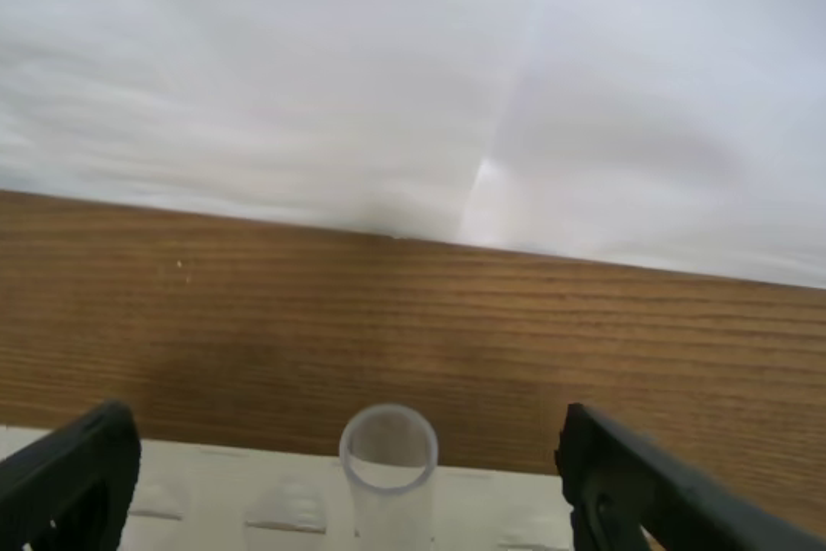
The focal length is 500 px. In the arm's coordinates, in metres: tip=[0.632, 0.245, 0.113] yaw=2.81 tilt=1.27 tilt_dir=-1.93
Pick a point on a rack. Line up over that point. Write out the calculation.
Rack: at (242, 498)
Where the gripper would land: (344, 545)
Error right in the image: about -0.042 m
Error up in the image: about 0.014 m
Image right, in the arm's axes = (cos(yaw), sin(yaw)) = (cos(2.81), sin(2.81)) = (-0.946, 0.326)
Image up, in the arm's axes = (-sin(yaw), cos(yaw)) = (-0.326, -0.946)
Move = error right * image right + error up * image up = -0.042 * (-0.946, 0.326) + 0.014 * (-0.326, -0.946) = (0.035, -0.027) m
Target = tip + move = (0.632, 0.245) + (0.035, -0.027) = (0.667, 0.218) m
Distance to move = sqrt(0.035^2 + (-0.027)^2) = 0.044 m
Lined up already (within 0.02 m)? 0.044 >= 0.02, so no
